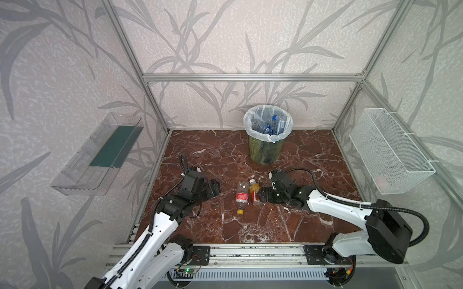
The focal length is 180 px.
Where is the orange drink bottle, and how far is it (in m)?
(254, 187), 0.898 m
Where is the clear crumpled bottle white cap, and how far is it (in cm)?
(258, 124), 97.8 cm
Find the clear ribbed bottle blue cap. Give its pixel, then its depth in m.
(280, 121), 0.913 m
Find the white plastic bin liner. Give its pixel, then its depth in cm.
(267, 110), 98.8 cm
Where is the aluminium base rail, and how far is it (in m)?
(204, 261), 0.733 m
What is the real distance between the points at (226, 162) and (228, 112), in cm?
34.3
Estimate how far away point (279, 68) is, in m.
0.959
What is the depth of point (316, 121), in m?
1.252
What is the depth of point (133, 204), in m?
0.916
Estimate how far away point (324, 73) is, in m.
0.982
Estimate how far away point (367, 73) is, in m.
0.941
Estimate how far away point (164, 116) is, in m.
1.193
